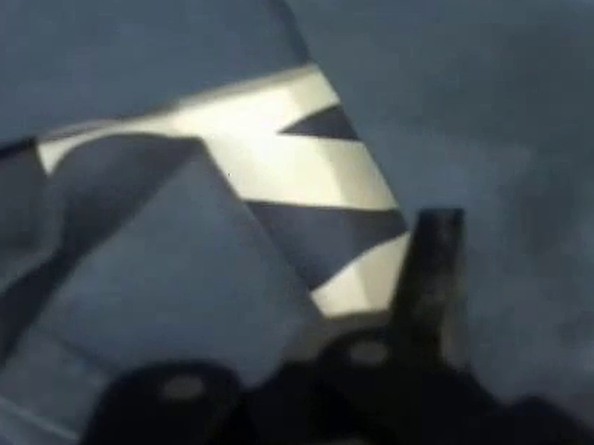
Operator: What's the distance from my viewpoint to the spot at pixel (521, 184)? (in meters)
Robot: ~0.206 meters
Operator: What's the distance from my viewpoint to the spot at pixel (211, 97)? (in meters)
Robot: ~0.232 meters
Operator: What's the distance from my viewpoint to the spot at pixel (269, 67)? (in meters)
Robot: ~0.228 meters
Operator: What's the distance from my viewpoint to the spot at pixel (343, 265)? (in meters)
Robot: ~0.245 meters
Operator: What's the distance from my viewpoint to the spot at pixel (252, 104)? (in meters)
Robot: ~0.232 meters
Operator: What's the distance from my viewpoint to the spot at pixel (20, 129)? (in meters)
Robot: ~0.232 meters
